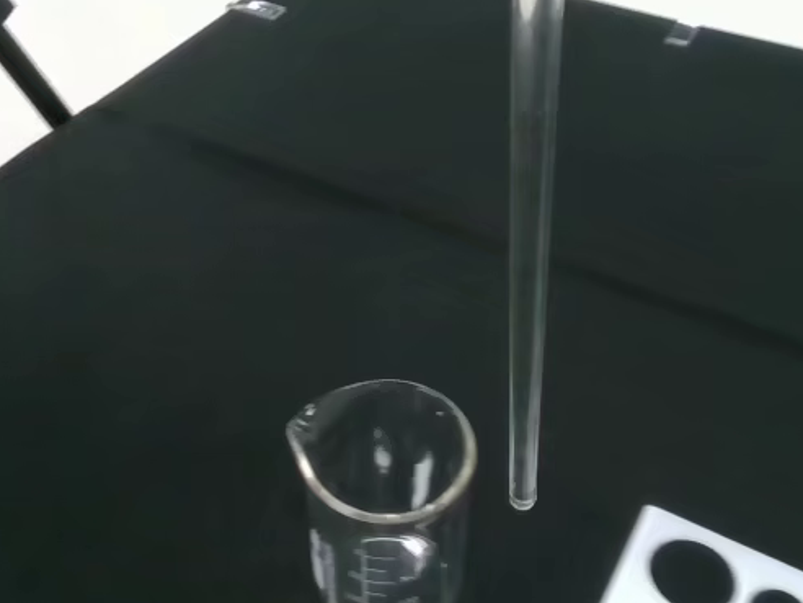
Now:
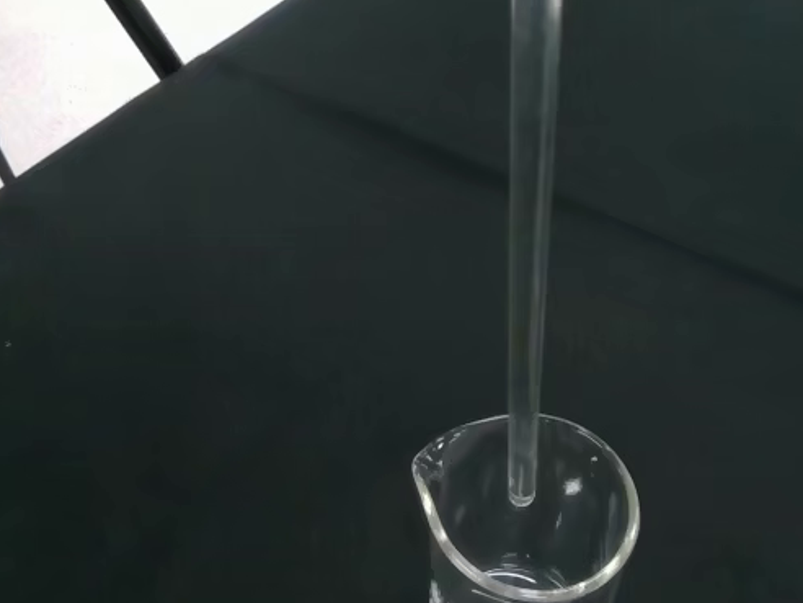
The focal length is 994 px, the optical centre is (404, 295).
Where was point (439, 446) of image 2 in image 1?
[310, 412]
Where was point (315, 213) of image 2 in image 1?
[204, 240]
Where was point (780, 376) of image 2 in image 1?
[612, 354]
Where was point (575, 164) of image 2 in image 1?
[436, 187]
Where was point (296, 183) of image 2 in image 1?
[185, 216]
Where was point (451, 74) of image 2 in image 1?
[324, 114]
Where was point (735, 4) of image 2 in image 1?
[572, 44]
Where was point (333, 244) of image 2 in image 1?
[222, 266]
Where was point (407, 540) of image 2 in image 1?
[296, 512]
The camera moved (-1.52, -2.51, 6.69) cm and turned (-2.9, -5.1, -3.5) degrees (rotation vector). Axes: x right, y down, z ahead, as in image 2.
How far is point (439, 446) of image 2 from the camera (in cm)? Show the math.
Same point in image 1: (310, 412)
Lens distortion: small
With the camera's turn undone = (310, 412) rotated by (2.9, 5.1, 3.5) degrees = (394, 358)
Disparity in y = 358 - 446 = -88 px
Pixels from centre = 358 - 295 = 63 px
Depth = (focal length * move down - pixels from centre * move ahead) / disparity = (994 * (-2.51) - 63 * 6.69) / (-88) = (-2494.94 - 421.47) / (-88) = -2916.41 / (-88) = 33.1 cm
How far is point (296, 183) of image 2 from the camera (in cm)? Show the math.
Same point in image 1: (185, 216)
Lens distortion: small
With the camera's turn undone = (185, 216) rotated by (2.9, 5.1, 3.5) degrees = (282, 156)
Disparity in y = 156 - 183 = -27 px
Pixels from centre = 156 - 295 = -139 px
Depth = (focal length * move down - pixels from centre * move ahead) / disparity = (994 * (-2.51) - (-139) * 6.69) / (-27) = (-2494.94 - (-929.91)) / (-27) = -1565.03 / (-27) = 58.0 cm
